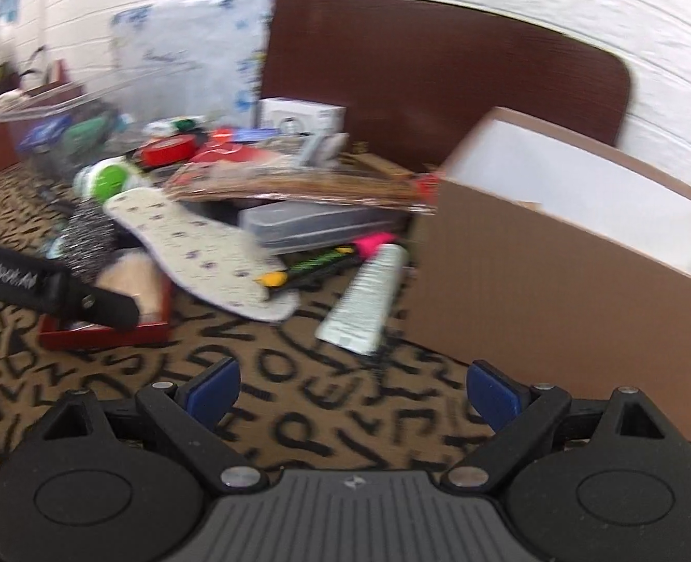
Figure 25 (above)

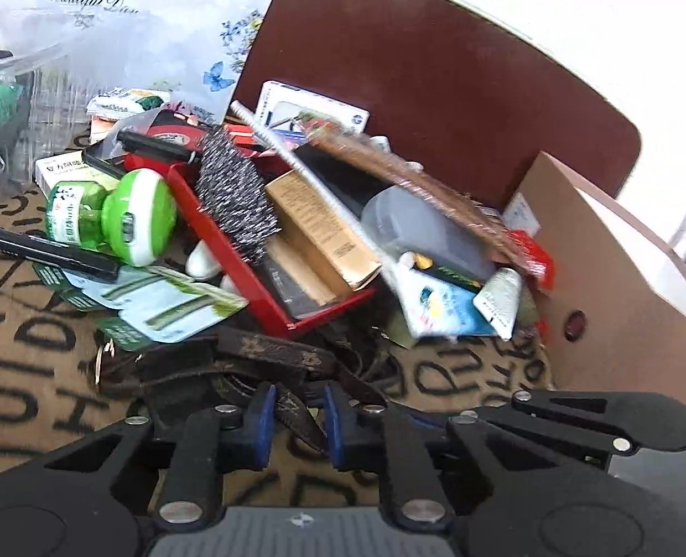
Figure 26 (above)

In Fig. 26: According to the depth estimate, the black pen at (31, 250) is 20.2 centimetres from the camera.
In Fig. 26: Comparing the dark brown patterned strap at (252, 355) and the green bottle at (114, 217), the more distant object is the green bottle.
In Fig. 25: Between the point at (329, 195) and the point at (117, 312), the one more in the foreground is the point at (117, 312).
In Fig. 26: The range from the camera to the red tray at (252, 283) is 22.0 centimetres.
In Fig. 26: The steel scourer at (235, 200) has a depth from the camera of 24.1 centimetres.
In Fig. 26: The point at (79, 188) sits 21.1 centimetres from the camera.
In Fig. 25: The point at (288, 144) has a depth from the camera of 42.8 centimetres.
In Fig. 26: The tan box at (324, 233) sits 25.0 centimetres from the camera.
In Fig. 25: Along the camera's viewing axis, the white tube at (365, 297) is 28.9 centimetres out.
